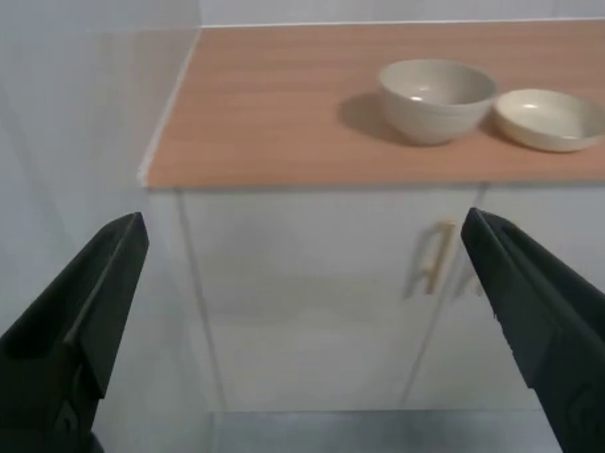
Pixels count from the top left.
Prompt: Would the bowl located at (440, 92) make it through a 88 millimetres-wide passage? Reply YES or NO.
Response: NO

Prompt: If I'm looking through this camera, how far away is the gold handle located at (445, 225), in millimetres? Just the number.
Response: 560

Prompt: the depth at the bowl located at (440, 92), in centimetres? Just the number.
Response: 57.1

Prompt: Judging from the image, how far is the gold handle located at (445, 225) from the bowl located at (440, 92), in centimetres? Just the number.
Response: 17.9

